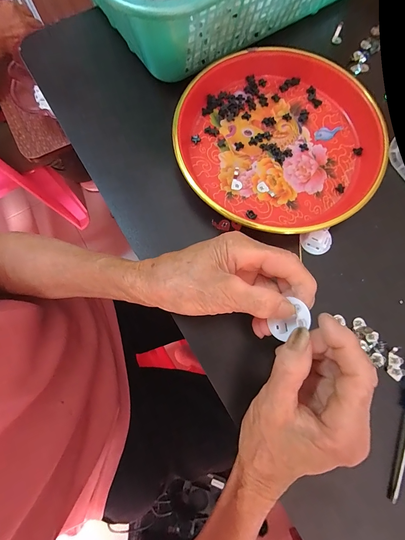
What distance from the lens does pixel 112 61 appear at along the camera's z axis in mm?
340

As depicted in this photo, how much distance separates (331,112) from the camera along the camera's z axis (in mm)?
312

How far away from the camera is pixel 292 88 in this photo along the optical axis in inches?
12.58

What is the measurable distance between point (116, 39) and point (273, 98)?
21.7cm

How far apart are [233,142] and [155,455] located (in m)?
0.416

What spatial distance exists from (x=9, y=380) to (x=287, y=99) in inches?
15.52

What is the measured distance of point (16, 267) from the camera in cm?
26.1

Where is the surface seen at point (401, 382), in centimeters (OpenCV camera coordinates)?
(19.2, 10.8, 25.7)

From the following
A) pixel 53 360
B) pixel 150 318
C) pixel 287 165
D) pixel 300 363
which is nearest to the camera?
pixel 300 363

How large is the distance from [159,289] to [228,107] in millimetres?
242

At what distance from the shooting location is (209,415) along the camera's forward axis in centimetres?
39.0

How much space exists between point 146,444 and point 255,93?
18.78 inches

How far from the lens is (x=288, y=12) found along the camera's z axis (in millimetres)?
312

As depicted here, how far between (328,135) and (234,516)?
14.66 inches

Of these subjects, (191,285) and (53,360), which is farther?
(53,360)

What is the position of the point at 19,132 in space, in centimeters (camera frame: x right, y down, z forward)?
(-38.3, -28.8, 56.0)

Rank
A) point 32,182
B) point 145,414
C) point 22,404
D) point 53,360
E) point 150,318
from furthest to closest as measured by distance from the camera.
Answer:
point 32,182, point 150,318, point 145,414, point 53,360, point 22,404

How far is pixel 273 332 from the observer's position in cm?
20.3

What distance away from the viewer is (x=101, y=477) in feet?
1.082

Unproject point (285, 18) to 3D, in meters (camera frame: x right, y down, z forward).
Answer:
(0.098, -0.299, 0.318)

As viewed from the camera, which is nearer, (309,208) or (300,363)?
(300,363)

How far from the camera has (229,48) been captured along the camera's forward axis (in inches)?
12.18

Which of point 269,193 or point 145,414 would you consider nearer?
point 269,193
